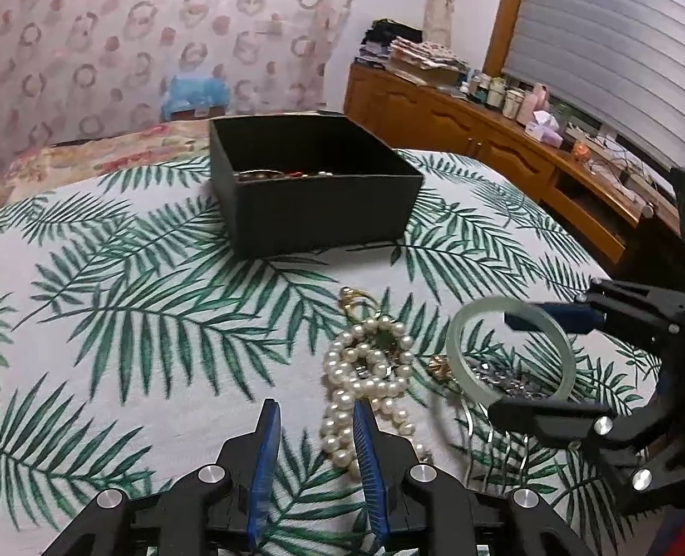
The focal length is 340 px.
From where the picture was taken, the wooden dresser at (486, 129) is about 1302 mm away.
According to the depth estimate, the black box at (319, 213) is 210 mm from the camera.
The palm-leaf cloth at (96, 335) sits 149 mm from the camera.
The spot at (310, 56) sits 1814 mm from the camera.
